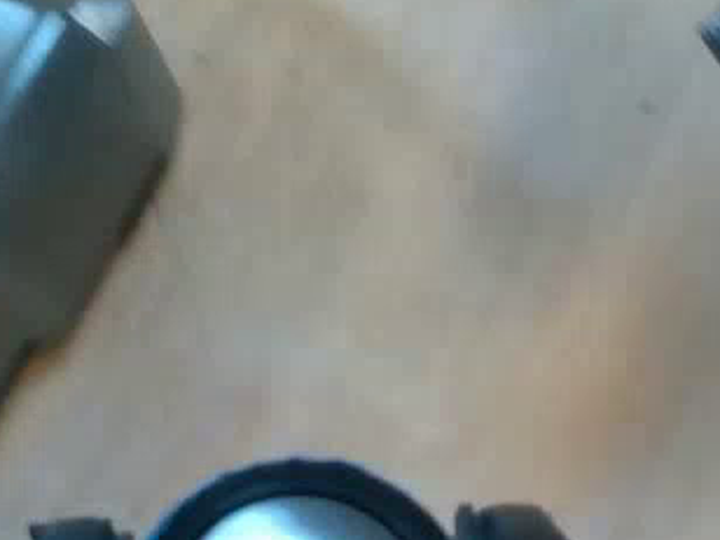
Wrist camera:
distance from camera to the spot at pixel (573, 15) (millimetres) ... 394
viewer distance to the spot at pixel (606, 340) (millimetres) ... 335
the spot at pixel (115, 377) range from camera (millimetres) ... 329
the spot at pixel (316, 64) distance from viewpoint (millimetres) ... 385
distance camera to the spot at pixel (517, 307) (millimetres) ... 340
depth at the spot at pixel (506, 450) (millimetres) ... 318
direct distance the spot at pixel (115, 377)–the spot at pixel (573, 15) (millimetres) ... 162
